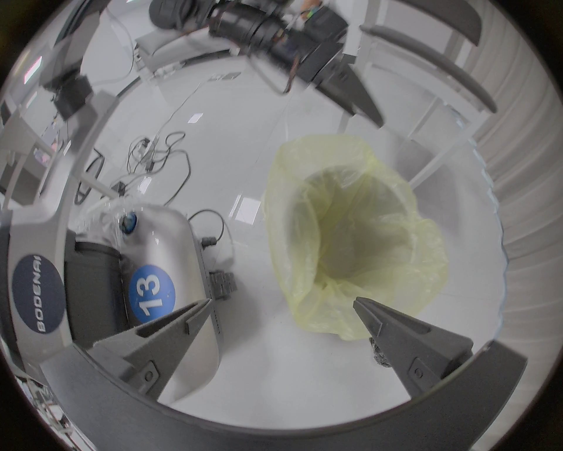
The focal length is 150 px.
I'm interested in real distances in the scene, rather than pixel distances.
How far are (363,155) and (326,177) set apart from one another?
76 mm

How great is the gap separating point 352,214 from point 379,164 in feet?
0.399

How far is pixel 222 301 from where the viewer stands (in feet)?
1.351

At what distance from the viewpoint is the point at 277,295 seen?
410mm

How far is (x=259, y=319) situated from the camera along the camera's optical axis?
1.285 ft

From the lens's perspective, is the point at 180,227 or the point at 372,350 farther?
the point at 372,350

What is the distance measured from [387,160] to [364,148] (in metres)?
0.470

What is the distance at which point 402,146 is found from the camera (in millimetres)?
563

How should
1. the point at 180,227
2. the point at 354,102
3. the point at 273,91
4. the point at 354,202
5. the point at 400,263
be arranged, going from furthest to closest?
the point at 273,91
the point at 354,202
the point at 180,227
the point at 400,263
the point at 354,102

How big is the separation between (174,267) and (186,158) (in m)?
0.605

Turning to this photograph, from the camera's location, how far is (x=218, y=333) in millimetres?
217

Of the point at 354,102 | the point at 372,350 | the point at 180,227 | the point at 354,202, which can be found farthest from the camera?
the point at 372,350

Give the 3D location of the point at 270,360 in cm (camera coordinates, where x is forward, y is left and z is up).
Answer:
(35.1, 3.2, -39.0)

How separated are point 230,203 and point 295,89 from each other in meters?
0.831

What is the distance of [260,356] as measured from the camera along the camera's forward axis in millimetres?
356

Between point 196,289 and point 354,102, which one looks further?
point 196,289

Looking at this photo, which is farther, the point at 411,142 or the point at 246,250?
the point at 411,142

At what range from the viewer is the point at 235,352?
36.1cm

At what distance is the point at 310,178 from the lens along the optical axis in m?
0.236

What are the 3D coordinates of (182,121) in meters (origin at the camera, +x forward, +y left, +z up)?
(0.706, 0.596, 0.629)

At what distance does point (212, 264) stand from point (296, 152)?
0.406m

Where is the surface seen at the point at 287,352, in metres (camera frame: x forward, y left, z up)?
(0.357, -0.017, -0.362)

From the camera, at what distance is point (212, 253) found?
0.458 meters
